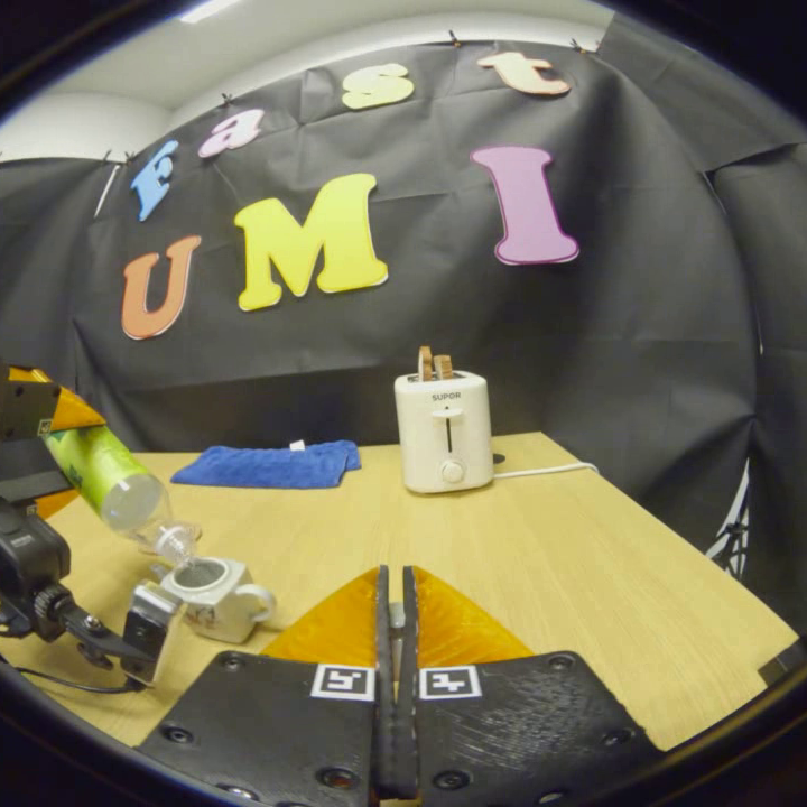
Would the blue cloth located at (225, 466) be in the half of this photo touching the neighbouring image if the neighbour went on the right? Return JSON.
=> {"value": "no"}
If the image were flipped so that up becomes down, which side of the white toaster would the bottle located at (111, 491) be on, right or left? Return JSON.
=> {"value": "left"}
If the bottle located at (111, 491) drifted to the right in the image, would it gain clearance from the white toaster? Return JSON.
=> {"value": "no"}
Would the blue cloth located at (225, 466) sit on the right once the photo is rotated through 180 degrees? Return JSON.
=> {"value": "yes"}
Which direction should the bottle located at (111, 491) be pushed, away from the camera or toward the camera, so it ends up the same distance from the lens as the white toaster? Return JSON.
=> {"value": "away from the camera"}
